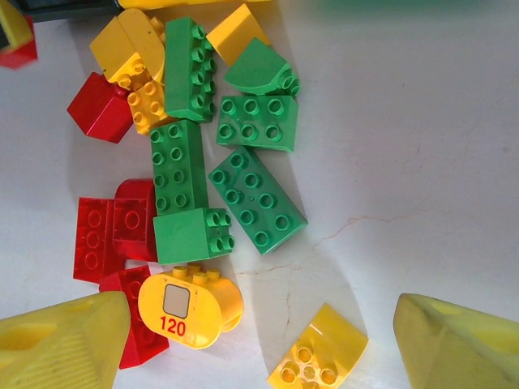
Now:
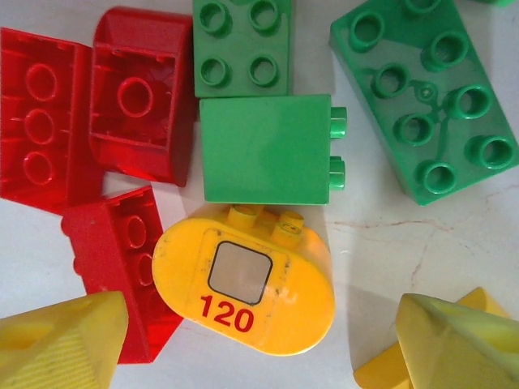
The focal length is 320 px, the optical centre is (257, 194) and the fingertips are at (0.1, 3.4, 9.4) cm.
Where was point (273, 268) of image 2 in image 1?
[191, 295]
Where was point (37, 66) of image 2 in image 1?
[93, 211]
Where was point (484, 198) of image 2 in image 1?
[311, 248]
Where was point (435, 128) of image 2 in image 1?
[256, 215]
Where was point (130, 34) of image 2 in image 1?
[129, 192]
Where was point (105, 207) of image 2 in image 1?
[117, 275]
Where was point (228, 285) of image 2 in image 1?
[172, 309]
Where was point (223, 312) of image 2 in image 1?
[171, 325]
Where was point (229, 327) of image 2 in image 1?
[174, 334]
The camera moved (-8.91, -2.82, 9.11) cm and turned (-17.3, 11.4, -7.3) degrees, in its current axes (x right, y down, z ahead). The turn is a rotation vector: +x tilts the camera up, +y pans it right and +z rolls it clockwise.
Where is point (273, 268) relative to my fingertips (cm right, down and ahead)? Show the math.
Same point in image 1: (191, 295)
Lens distortion: small
Corrected for the turn = (191, 295) rotated by (17.3, -11.4, 7.3) degrees = (119, 185)
Disparity in x = 119 − 273 = -154 px
Pixels from centre = 119 − 257 = -138 px
Depth = (focal length × move right − pixels from centre × move ahead) ÷ disparity = (320 × (-8.91) − (-138) × 9.11) ÷ (-154) = (-2851.2 − (-1257.18)) ÷ (-154) = -1594.02 ÷ (-154) = 10.4 cm
Right of the camera = (x − centre x) × depth ÷ focal length = (273 − 257) × 10.4 ÷ 320 = 0.5 cm
Down from the camera = (y − centre y) × depth ÷ focal length = (268 − 194) × 10.4 ÷ 320 = 2.4 cm
From the fingertips = (right, down, depth) − fingertips = (0.5, 2.4, 10.4) − (0.1, 3.4, 9.4) = (0.4, -1.0, 1.0) cm
Would closing now pinch that exact spot? maybe
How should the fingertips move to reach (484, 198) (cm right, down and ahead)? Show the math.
Same point in image 1: (311, 248)
Lens distortion: small
Corrected for the turn = (311, 248) rotated by (17.3, -11.4, 7.3) degrees = (245, 153)
Disparity in x = 245 − 484 = -239 px
Pixels from centre = 245 − 257 = -12 px
Depth = (focal length × move right − pixels from centre × move ahead) ÷ disparity = (320 × (-8.91) − (-12) × 9.11) ÷ (-239) = (-2851.2 − (-109.32)) ÷ (-239) = -2741.88 ÷ (-239) = 11.5 cm
Right of the camera ≈ 8.3 cm
Down from the camera ≈ 0.2 cm
From the fingertips = (right, down, depth) − fingertips = (8.3, 0.2, 11.5) − (0.1, 3.4, 9.4) = (8.2, -3.2, 2.1) cm
Would closing now pinch that exact spot? no
